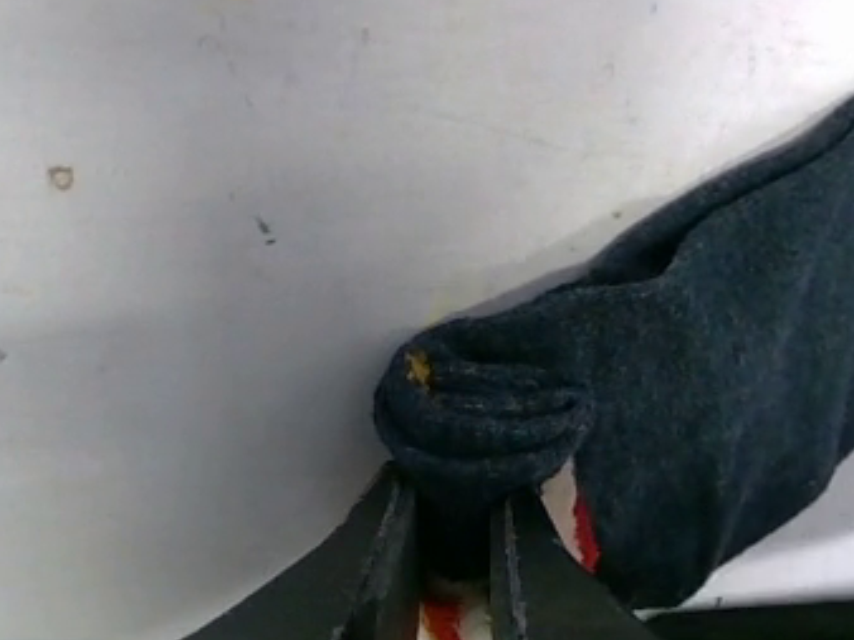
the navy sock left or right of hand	Right
